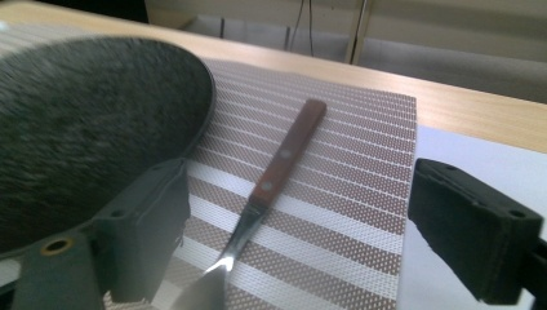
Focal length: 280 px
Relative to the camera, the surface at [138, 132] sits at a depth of 18.3 cm.
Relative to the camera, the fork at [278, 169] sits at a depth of 16.8 cm.
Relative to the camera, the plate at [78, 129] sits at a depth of 19.0 cm.
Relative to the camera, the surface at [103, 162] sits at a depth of 16.7 cm.
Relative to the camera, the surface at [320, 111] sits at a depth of 20.3 cm.
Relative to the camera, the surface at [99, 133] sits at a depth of 18.6 cm.
